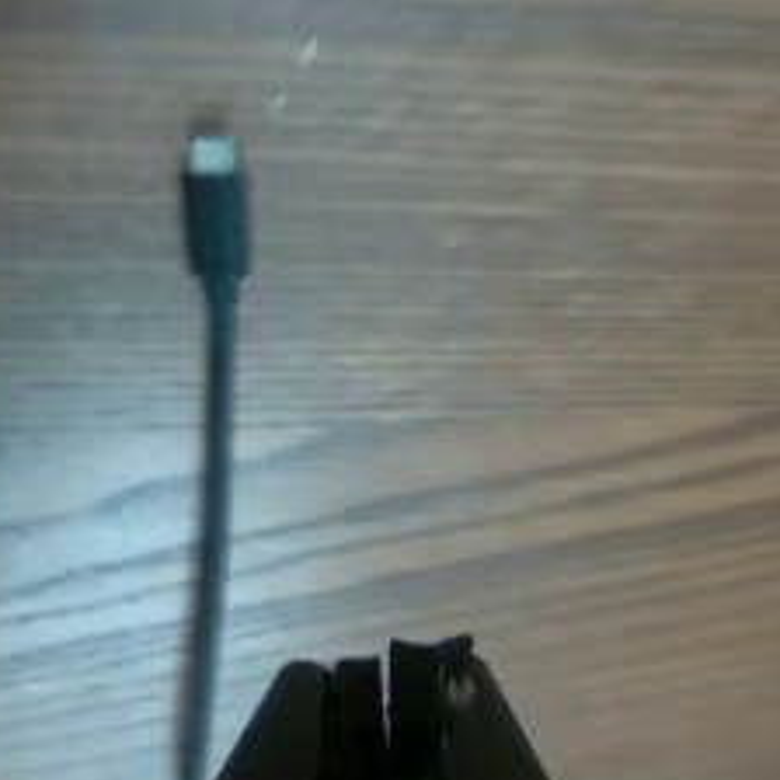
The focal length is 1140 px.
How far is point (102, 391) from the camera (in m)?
0.23
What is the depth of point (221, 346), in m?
0.23
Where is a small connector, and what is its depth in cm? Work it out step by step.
Location: (217, 217)
Endpoints: (217, 134), (217, 287)
Apparent size = 287 - 134 = 153 px
Physical size ≈ 3.0 cm
Depth = focal length · physical size / apparent size = 1140 · 3.0 / 153 = 22.4 cm
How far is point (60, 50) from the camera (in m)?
0.20
